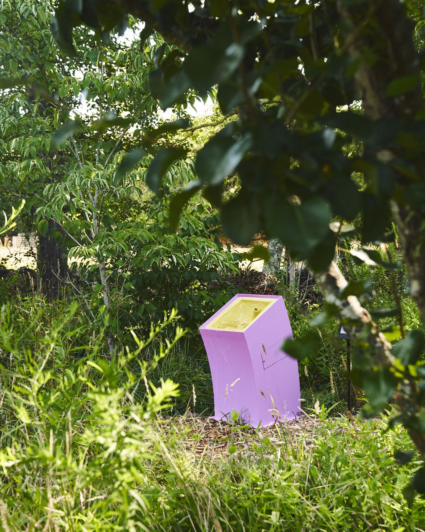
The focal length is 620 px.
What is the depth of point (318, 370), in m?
5.488
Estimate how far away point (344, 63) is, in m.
1.932
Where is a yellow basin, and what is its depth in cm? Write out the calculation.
Pixel: (240, 314)
Endpoints: (206, 328), (275, 299)
Apparent size = √((275 - 206)² + (328 - 299)²) = 75 px
Physical size ≈ 58.6 cm
Depth = focal length × physical size / apparent size = 620 × 58.6 / 75 = 484.4 cm
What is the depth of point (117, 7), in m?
2.205
